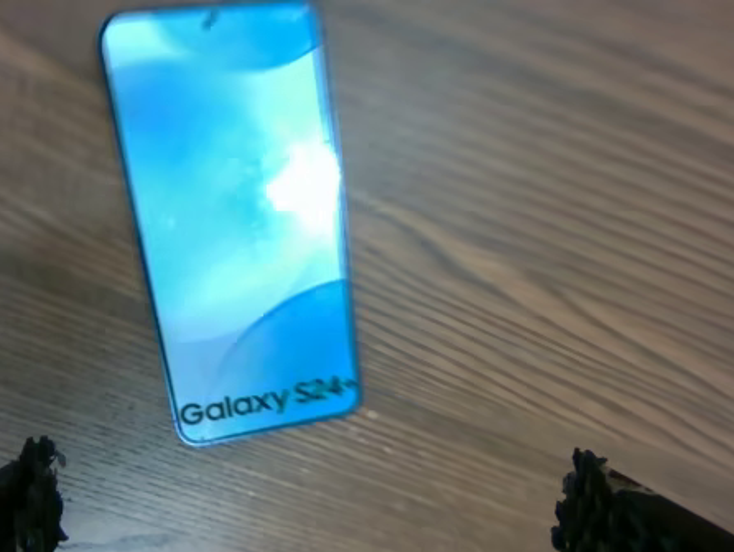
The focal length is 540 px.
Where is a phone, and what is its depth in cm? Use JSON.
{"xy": [214, 71], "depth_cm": 18.4}
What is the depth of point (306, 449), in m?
0.23
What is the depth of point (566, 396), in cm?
25.2
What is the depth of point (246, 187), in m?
0.20
